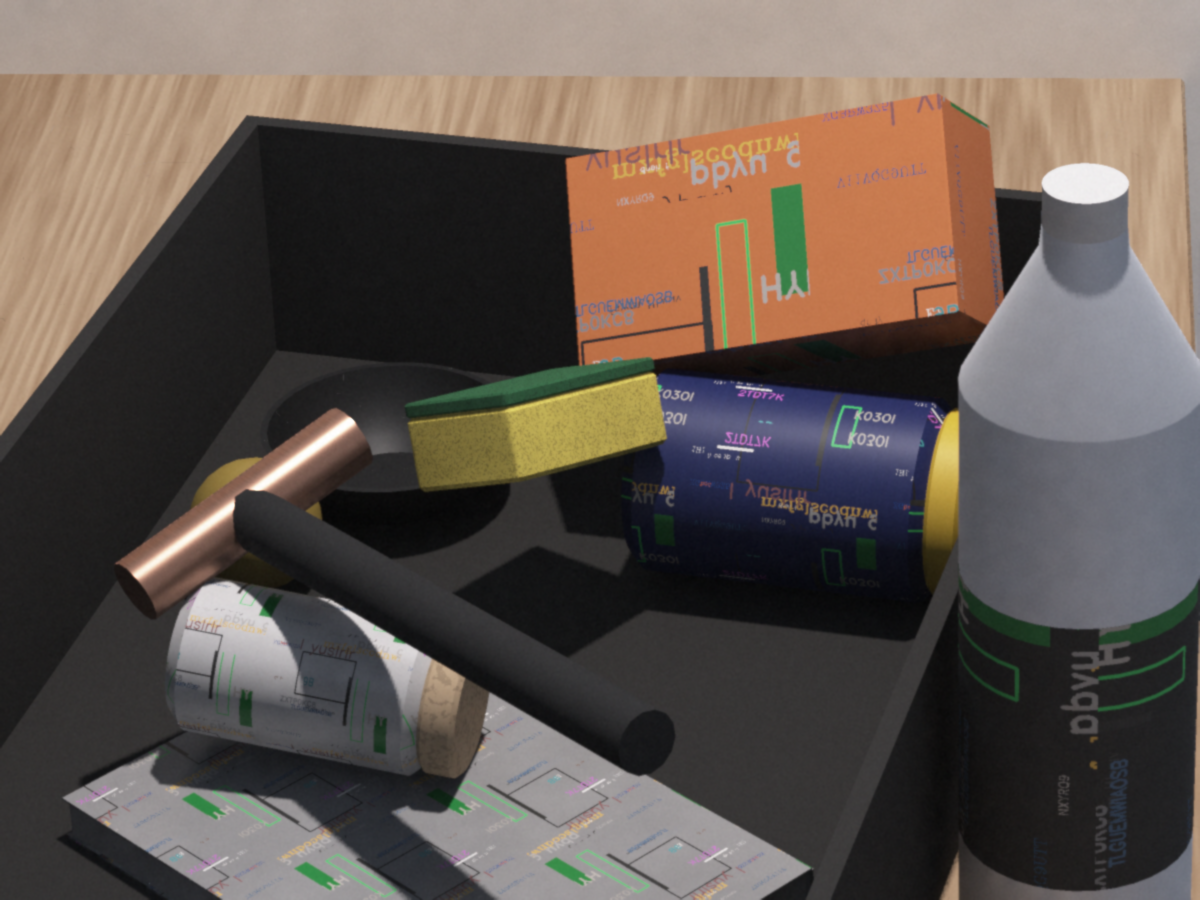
Between the hammer @ column 384, row 593 and the spot at pixel column 469, row 262, which is at greater depth?
A. the spot at pixel column 469, row 262
B. the hammer @ column 384, row 593

A

what depth is the box @ column 788, row 241 at
A. 937 centimetres
B. 558 centimetres
C. 332 centimetres
D. 198 centimetres

D

Depth to the jar @ column 316, row 683, please.
A. 330 centimetres
B. 183 centimetres

B

Say whether the bottle @ column 1078, row 571 sits closer to the lens than the spot at pixel column 523, row 534 does.
A. Yes
B. No

A

Tell me the distance between the camera and the spot at pixel column 124, row 313.
A. 393 centimetres
B. 201 centimetres
C. 103 centimetres
D. 52 centimetres

B

Give the depth of the spot at pixel column 199, row 492 relative to the camera.
A. 1223 centimetres
B. 669 centimetres
C. 200 centimetres
D. 366 centimetres

C

Q: distance between the jar @ column 316, row 683 and the box @ column 788, row 241?
A. 52 centimetres
B. 93 centimetres
C. 30 centimetres

C

What depth would a depth sensor at the camera report for the spot at pixel column 1103, row 703?
A. 85 centimetres
B. 171 centimetres

B

